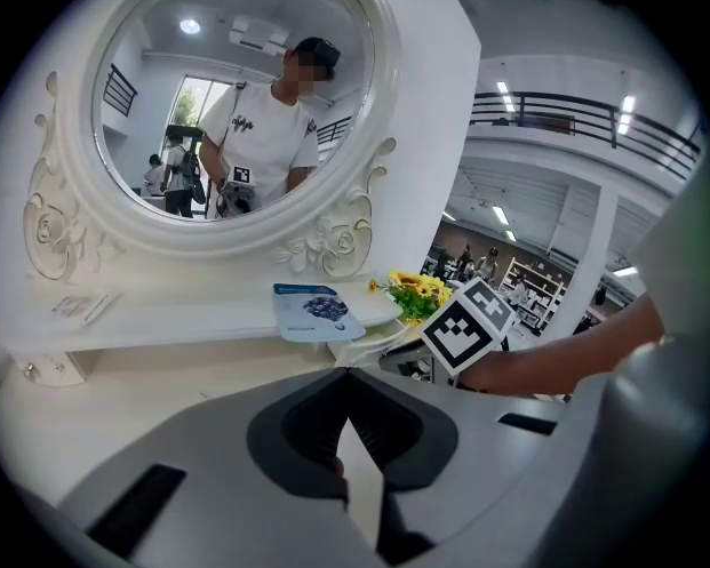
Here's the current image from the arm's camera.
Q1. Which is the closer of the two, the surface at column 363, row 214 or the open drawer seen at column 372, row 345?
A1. the open drawer seen at column 372, row 345

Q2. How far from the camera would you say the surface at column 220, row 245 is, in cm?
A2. 20.0cm

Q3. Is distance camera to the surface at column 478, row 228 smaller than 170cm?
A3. no

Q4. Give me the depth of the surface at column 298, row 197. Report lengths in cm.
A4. 24.1cm

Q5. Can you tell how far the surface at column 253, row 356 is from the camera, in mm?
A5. 243mm

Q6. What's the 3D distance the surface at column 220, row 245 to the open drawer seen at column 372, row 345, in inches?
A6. 10.8in

